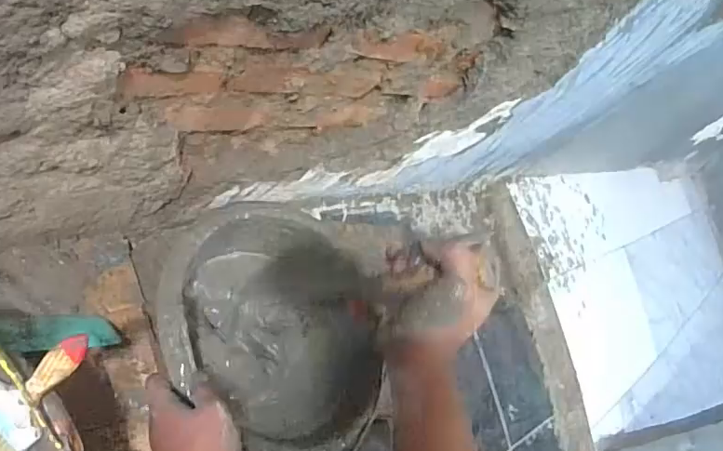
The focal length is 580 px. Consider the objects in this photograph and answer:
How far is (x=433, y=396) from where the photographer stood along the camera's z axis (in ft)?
1.339

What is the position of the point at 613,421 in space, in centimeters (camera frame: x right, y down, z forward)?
(66.4, 44.8, 128.7)

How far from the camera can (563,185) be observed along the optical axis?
1522 mm

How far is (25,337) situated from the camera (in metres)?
0.551

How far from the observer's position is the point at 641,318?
62.51 inches

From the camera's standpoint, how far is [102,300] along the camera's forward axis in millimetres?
658

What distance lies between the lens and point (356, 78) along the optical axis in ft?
2.181

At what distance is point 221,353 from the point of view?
595 mm

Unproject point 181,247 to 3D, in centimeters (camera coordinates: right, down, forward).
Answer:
(-18.2, 2.2, 56.3)

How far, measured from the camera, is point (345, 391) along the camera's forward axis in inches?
25.74

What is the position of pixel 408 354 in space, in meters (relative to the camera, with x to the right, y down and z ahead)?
(0.038, 0.093, 0.421)

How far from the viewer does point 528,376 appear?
1.203 metres
